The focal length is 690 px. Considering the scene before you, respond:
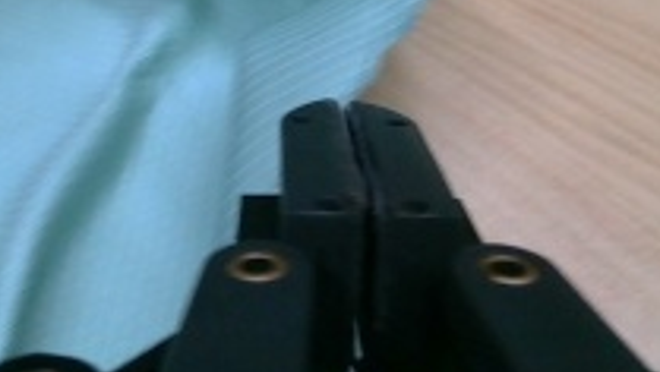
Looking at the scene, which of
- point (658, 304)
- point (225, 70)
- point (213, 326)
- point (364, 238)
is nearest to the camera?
point (213, 326)

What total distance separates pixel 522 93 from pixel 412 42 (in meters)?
0.030

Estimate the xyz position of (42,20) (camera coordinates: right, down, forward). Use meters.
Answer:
(-0.075, -0.043, 0.173)

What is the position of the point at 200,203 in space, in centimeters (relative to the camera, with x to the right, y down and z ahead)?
(-2.8, 0.4, 15.0)

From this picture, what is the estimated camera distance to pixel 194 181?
0.153m

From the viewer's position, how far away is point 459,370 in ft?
0.248

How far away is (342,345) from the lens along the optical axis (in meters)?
0.082

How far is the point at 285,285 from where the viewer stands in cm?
7.0

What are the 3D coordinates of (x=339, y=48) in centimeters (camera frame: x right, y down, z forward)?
(0.2, -3.2, 15.8)

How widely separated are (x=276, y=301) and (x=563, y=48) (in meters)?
0.135

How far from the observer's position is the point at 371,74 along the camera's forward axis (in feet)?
0.515

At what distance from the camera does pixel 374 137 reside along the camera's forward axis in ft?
0.327

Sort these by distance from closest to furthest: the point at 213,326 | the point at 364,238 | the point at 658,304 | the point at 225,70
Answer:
the point at 213,326, the point at 364,238, the point at 658,304, the point at 225,70

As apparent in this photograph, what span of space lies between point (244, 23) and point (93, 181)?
0.056 metres

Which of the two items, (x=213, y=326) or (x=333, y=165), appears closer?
(x=213, y=326)

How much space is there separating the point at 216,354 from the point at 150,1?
139mm

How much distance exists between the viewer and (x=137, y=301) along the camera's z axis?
0.139 meters

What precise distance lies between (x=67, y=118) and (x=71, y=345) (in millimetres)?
55

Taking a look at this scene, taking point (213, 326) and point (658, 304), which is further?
point (658, 304)

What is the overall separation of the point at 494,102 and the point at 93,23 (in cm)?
10.4

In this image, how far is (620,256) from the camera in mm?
151

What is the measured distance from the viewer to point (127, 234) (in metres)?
0.146
